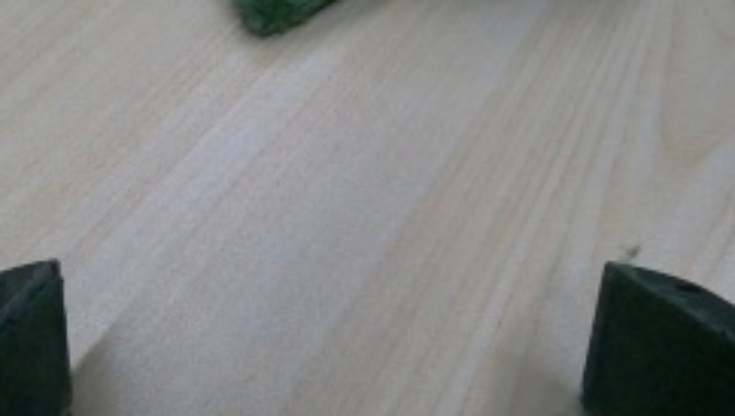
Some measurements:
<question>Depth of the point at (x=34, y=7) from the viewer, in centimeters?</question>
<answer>13.8</answer>
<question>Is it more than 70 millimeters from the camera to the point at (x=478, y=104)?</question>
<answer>yes</answer>
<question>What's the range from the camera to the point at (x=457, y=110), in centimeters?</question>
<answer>13.6</answer>
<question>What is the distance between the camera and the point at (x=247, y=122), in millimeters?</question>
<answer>128</answer>
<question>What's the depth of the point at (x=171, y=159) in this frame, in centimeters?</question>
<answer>12.1</answer>
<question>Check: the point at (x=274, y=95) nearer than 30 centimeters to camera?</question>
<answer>yes</answer>
